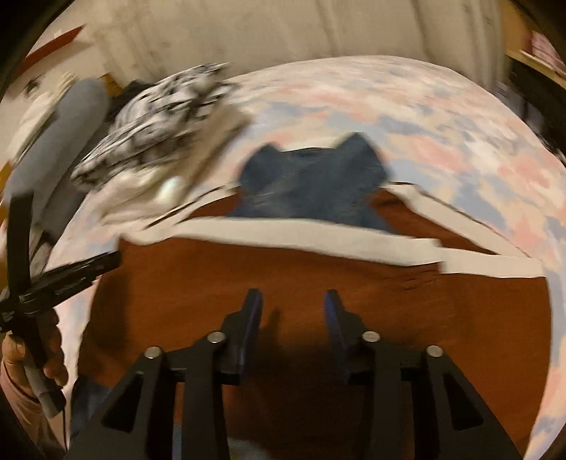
Query: Less than 90 mm from the camera: is that where the point at (312, 406) is? Reply YES or NO.
Result: NO
Query: Which lies at a shorter distance from the camera: the point at (353, 380) or the point at (148, 290)? Answer in a sentence.
Result: The nearer one is the point at (353, 380).
Query: How far into the scene is the point at (335, 235), counting from the camera? Answer in a sentence.
Result: Its depth is about 182 mm.
Query: From this vantage point, how far off is the point at (149, 288)? Answer in a sentence.
Result: The depth is 197 mm.
Query: Using depth, how far is the point at (149, 288) from the point at (165, 326)? Answer in a sentence.
Result: I get 52 mm.
Query: which is deeper the point at (165, 326) or the point at (382, 186)
Answer in a sentence.
Result: The point at (382, 186) lies farther out.
